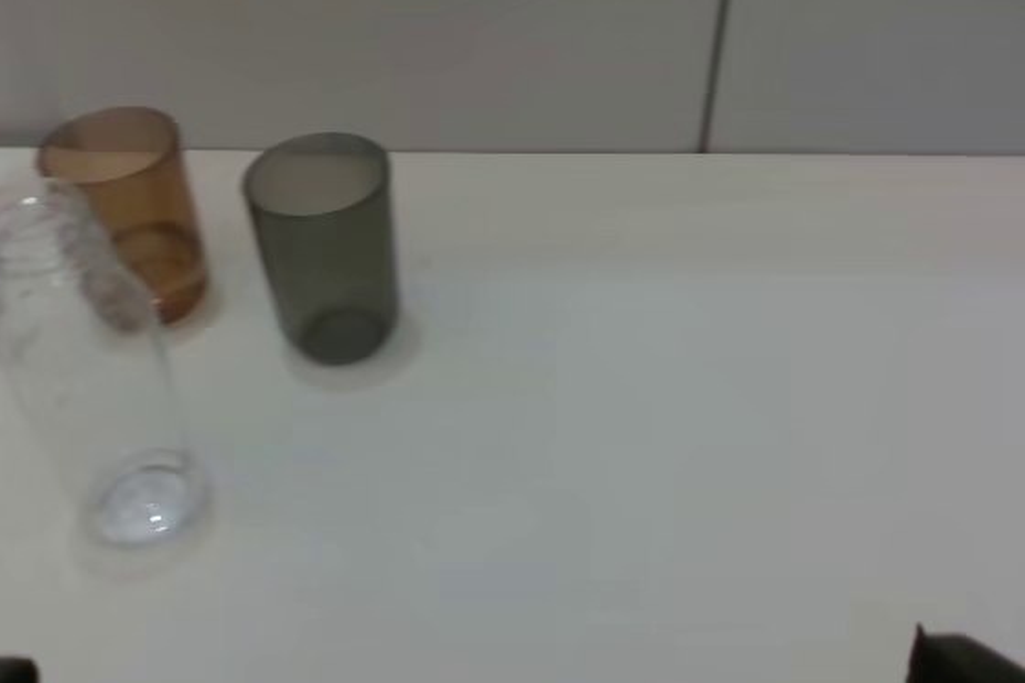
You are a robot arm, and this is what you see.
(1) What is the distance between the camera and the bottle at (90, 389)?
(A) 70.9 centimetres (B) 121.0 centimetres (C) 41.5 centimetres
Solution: C
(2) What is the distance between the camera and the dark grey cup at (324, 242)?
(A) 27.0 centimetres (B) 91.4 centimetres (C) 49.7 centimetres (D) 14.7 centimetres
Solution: C
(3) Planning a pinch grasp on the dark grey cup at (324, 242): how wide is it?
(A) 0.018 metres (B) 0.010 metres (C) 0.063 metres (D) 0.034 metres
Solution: C
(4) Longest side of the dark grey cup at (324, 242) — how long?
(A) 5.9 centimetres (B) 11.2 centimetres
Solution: B
